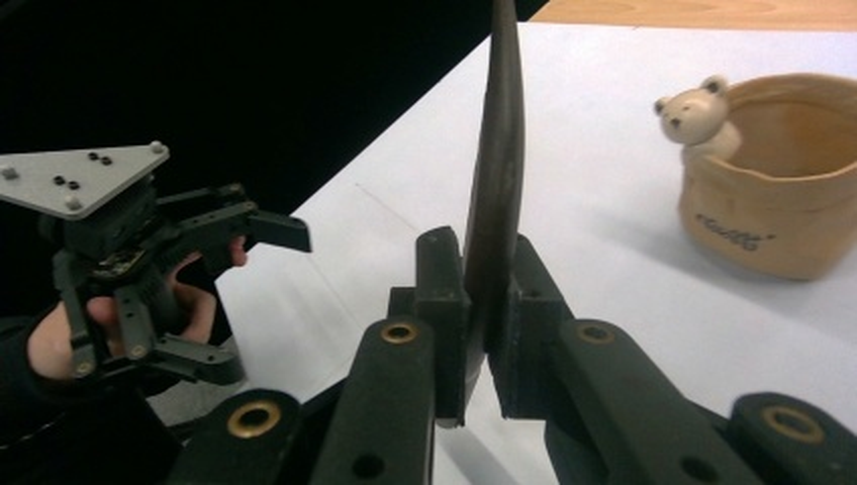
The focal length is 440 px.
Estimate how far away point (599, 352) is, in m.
0.066
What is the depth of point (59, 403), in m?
0.287
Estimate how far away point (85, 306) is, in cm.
22.7
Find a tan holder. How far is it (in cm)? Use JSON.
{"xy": [769, 201], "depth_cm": 19.2}
